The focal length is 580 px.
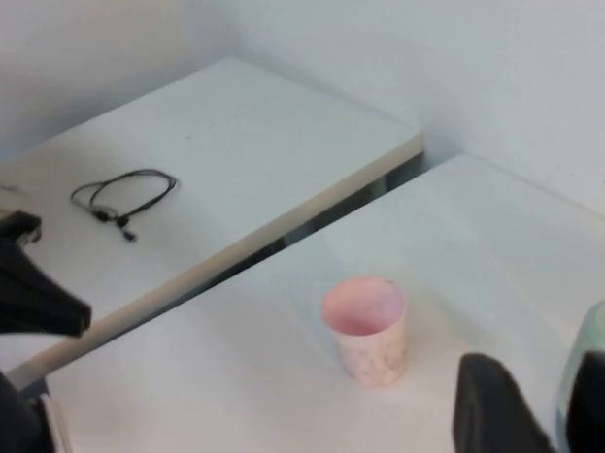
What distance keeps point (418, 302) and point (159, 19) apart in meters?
1.043

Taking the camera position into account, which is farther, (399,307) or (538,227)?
(538,227)

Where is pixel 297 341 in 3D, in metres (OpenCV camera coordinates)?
(-0.005, 0.124, 0.621)

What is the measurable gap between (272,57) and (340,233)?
1.892ft

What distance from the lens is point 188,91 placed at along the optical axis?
1.276 meters

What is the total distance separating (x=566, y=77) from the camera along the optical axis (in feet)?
2.103

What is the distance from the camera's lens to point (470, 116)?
803 mm

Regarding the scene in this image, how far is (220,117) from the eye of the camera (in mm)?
1132

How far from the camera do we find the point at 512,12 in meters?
0.664

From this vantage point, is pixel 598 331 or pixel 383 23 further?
pixel 383 23

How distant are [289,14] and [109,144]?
1.379ft

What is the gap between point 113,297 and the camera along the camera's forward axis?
74.5cm

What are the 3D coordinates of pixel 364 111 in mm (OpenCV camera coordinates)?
(108, -202, 1024)

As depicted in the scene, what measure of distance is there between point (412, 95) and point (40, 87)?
85.3 cm

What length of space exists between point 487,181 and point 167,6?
0.940 metres

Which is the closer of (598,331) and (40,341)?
(598,331)

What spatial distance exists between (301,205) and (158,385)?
1.092ft

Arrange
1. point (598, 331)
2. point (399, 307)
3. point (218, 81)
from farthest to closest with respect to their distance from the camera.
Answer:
point (218, 81)
point (399, 307)
point (598, 331)

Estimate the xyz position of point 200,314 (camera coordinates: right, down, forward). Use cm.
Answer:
(-12.0, 10.4, 68.5)

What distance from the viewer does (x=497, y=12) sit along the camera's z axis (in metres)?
0.681

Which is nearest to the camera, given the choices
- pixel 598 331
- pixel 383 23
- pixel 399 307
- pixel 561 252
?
pixel 598 331

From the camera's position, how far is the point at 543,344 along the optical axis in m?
0.563

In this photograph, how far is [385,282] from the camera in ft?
1.773
